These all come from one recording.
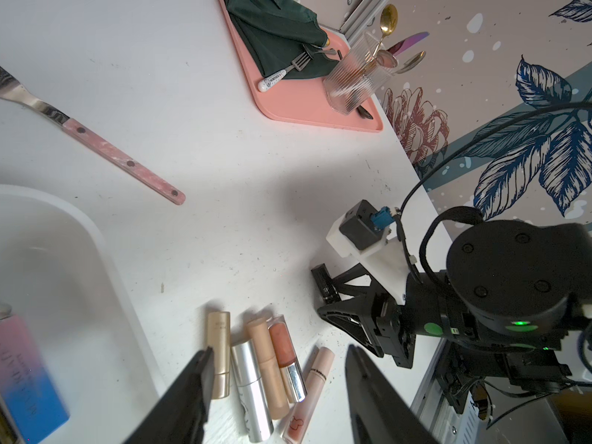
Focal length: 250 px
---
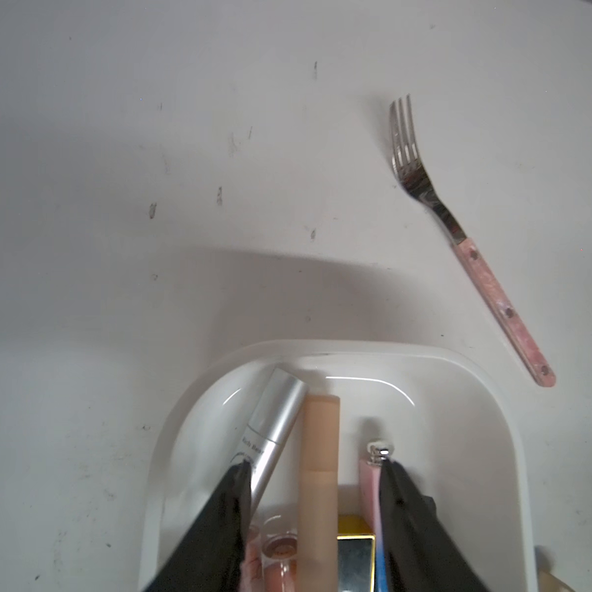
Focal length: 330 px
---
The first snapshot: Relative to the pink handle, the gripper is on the right.
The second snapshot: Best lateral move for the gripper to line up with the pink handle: right.
